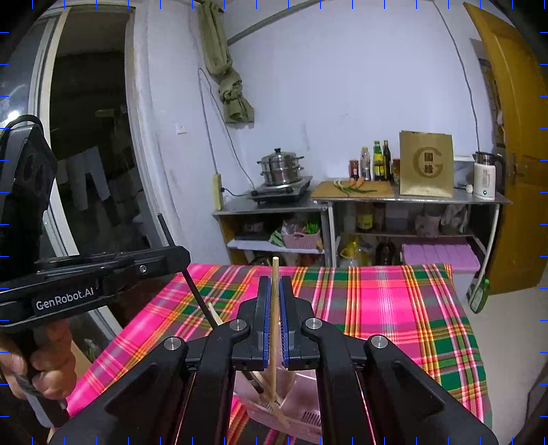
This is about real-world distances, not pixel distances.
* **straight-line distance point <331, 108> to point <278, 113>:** 15 inches.
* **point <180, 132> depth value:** 42 inches.
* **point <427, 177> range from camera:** 31 inches.
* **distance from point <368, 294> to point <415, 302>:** 4 inches.
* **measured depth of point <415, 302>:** 14 inches.
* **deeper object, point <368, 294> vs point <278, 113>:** Point <278, 113>.
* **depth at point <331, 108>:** 48 inches.
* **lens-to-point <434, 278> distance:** 15 inches.
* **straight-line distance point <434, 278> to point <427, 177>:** 25 inches.
